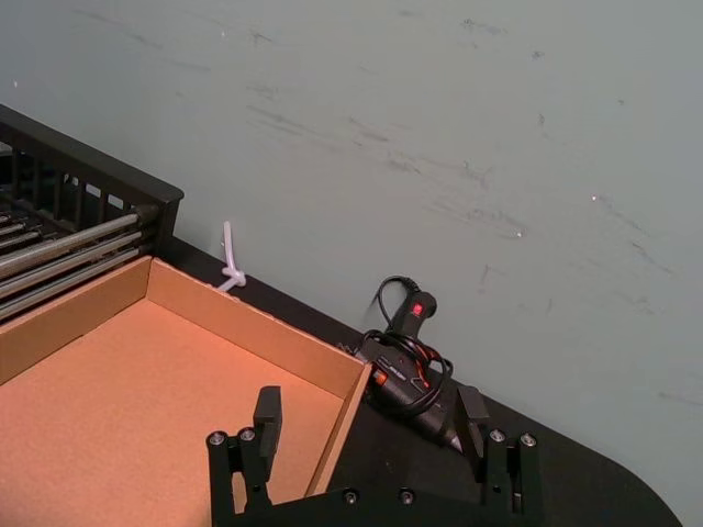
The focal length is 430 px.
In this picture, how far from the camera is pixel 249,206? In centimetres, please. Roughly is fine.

44

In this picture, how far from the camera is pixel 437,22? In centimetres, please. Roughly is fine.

33

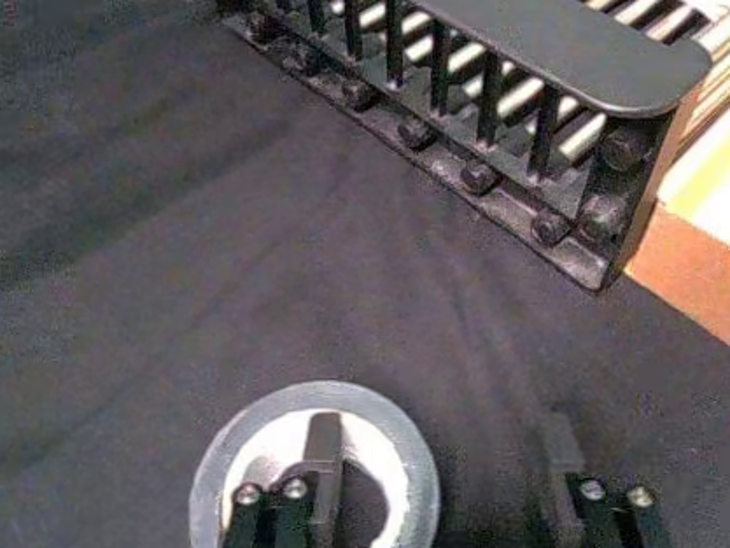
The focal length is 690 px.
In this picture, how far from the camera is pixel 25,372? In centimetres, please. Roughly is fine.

22

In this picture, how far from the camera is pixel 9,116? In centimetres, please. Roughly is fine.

29

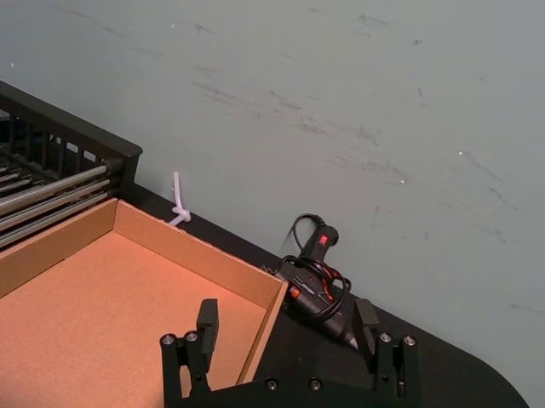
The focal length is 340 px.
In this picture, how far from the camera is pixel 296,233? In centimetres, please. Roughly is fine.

43

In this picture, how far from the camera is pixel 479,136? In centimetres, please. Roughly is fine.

33

